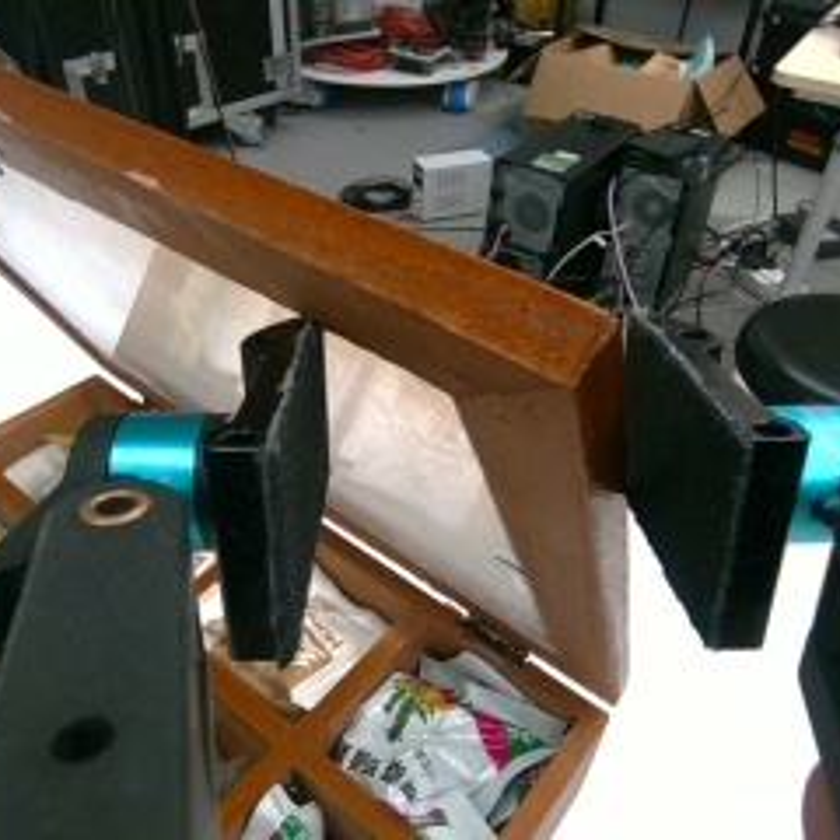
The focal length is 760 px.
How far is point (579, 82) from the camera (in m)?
2.339
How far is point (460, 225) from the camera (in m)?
2.045
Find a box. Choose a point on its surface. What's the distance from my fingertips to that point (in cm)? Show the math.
Where the fingertips would meet: pixel (472, 463), depth ≈ 11.2 cm
Box: pixel (607, 71), depth ≈ 224.6 cm
Forward = object depth - fingertip depth = 224.6 - 11.2 = 213.4 cm
Right of the fingertips ≈ 56.9 cm
Down from the fingertips ≈ -103.5 cm
Distance = √(forward² + right² + down²) = √(213.4² + 56.9² + (-103.5)²) = 243.9 cm
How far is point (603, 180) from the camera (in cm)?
155.9
